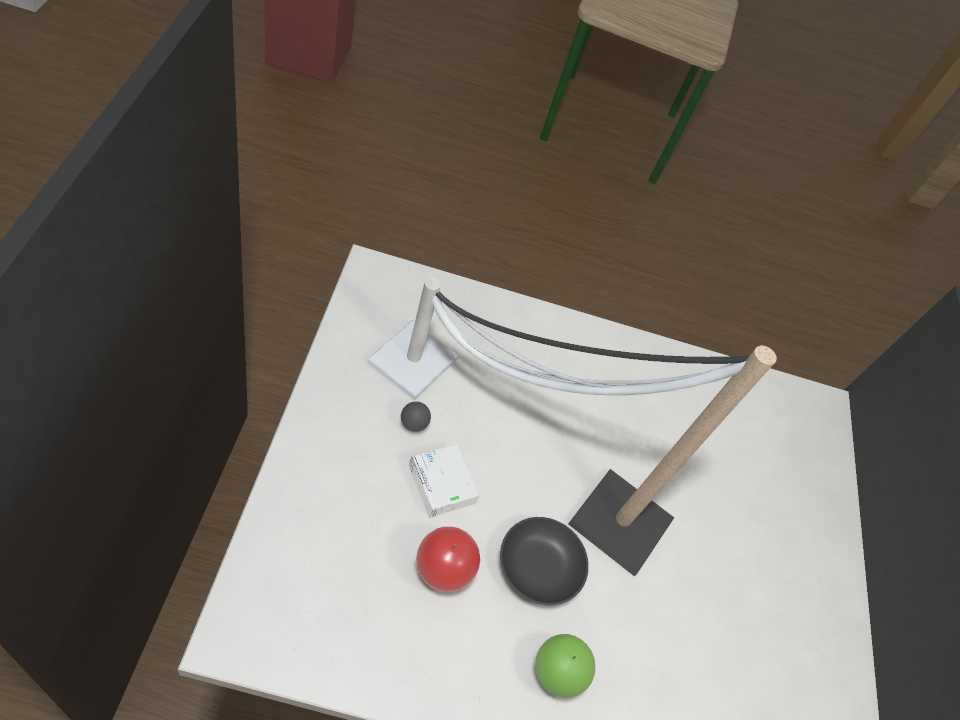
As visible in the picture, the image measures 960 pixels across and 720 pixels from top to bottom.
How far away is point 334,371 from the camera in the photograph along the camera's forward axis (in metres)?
1.19

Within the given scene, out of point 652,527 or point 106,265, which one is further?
point 652,527

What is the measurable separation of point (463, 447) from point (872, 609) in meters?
0.62

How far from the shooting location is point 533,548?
1.09 metres

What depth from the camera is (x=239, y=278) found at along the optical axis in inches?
57.36

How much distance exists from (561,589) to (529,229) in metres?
1.51

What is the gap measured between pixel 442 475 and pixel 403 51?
2.06 meters

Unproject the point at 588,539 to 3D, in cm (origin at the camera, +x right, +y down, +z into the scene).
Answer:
(14.8, 24.6, 111.5)

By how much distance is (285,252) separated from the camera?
2162 mm

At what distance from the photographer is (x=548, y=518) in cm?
109.7

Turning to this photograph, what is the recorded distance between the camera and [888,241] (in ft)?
8.96

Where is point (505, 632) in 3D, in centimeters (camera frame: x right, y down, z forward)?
(3.2, 34.2, 102.2)

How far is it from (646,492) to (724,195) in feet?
6.18

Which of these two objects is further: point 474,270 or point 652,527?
point 474,270

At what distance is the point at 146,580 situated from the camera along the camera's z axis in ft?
4.68

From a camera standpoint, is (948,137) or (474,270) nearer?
(474,270)

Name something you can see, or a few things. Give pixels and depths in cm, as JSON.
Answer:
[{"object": "ball", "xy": [415, 416], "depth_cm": 112.5}, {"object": "bowl", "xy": [544, 561], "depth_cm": 108.3}]

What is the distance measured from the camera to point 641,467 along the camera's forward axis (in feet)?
3.95
